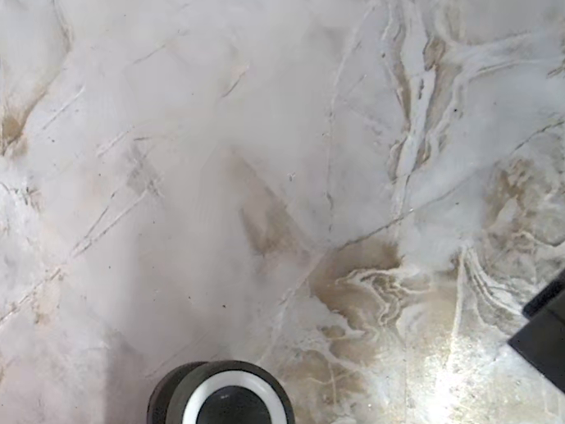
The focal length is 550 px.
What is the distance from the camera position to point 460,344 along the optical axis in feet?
0.972

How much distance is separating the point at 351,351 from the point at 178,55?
0.167 metres

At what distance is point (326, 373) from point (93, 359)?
0.117m

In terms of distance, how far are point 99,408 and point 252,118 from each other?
16.0 cm

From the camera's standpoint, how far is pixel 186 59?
0.306 m

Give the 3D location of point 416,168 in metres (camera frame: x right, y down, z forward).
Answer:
(0.059, -0.016, 0.312)

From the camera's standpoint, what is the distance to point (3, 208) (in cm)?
27.4

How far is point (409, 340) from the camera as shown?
11.52 inches

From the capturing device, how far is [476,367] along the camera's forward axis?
295 millimetres

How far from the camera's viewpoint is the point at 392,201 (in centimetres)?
30.6

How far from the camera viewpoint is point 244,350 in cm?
27.9

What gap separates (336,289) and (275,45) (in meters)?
0.120

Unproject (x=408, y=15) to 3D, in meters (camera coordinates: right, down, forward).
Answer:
(0.054, -0.085, 0.328)

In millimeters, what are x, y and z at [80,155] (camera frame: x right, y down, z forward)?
(-105, -30, 287)

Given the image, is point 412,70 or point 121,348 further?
point 412,70

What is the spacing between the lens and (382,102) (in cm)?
31.6

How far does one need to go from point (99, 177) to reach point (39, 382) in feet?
0.349

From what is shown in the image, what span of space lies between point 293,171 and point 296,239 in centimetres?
3.2

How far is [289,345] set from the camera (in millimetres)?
283

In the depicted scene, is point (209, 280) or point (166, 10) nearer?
point (209, 280)
